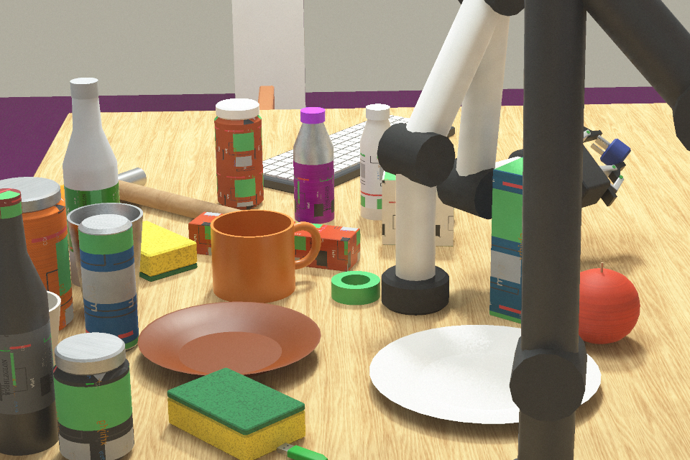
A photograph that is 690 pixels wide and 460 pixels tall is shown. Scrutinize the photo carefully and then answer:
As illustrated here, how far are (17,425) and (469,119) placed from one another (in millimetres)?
593

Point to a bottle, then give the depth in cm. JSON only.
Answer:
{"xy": [313, 169], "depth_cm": 179.2}

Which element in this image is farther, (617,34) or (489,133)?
(489,133)

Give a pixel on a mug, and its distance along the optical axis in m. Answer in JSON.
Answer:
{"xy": [257, 256], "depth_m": 1.600}

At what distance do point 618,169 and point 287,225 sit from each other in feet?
1.299

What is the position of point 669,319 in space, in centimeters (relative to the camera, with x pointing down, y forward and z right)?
(9.4, 156.7, 34.2)

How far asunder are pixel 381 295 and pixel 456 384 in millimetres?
222

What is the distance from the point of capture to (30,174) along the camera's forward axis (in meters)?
5.126

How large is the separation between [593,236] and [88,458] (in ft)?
2.531

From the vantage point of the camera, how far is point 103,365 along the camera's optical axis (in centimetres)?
124.8

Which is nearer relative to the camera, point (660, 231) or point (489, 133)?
point (489, 133)

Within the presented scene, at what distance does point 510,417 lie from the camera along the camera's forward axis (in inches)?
52.43

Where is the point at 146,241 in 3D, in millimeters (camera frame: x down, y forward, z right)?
(13, 1714, -229)

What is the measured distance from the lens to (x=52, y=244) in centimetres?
151.3

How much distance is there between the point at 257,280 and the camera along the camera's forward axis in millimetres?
1609

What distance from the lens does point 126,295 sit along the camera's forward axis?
148.0 cm

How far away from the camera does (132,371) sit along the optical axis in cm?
145.8

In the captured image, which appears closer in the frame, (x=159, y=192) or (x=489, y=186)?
(x=489, y=186)

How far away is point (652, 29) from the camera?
1.036m
